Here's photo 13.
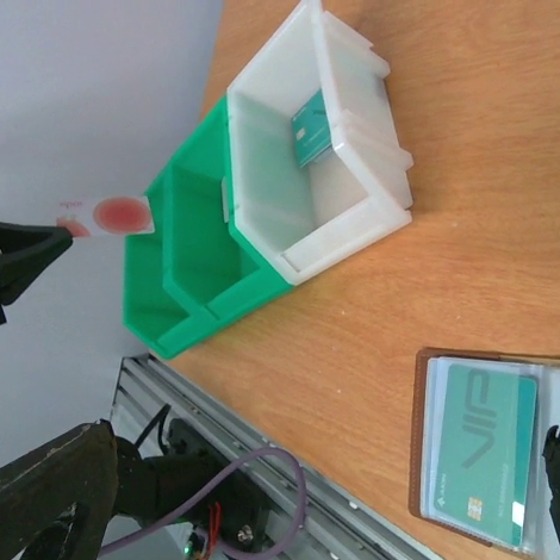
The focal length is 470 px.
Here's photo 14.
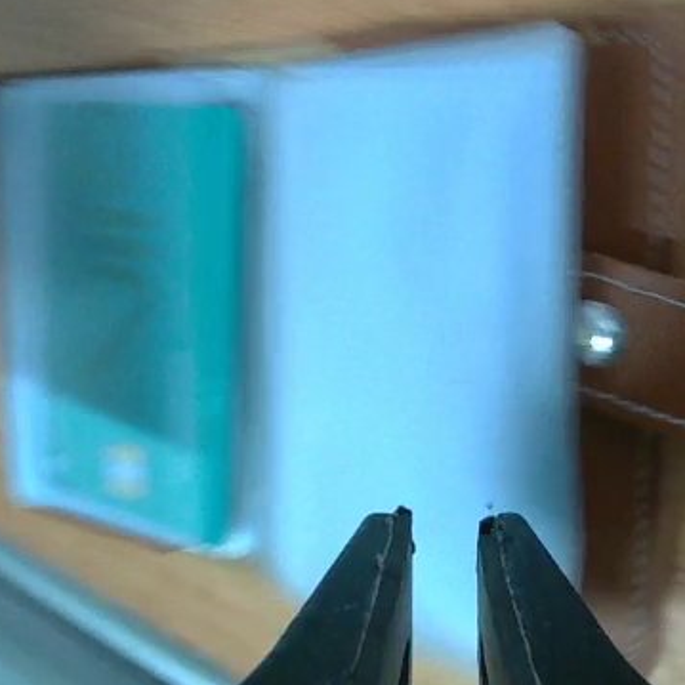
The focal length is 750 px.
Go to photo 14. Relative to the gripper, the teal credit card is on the left.
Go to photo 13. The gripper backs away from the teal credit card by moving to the left.
